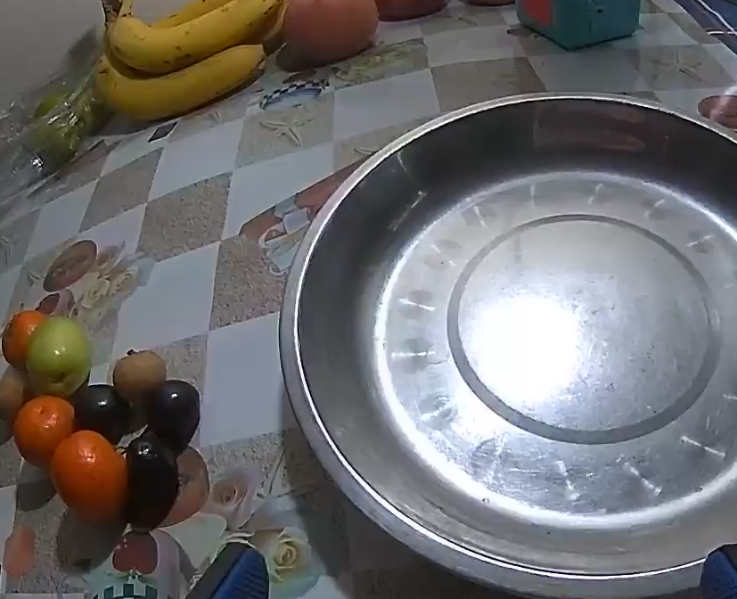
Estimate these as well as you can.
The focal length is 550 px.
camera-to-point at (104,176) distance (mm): 406
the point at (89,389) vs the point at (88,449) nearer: point at (88,449)
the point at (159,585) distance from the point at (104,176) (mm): 329
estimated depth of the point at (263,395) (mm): 237
